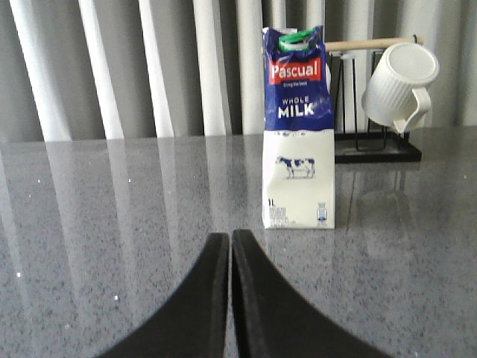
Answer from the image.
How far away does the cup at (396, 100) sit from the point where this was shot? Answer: 515 mm
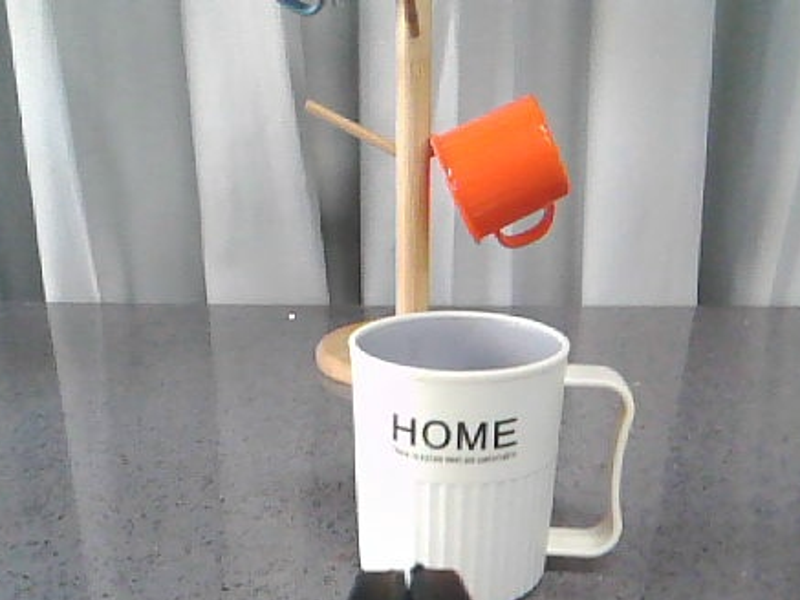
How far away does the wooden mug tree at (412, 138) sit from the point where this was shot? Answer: 553 mm
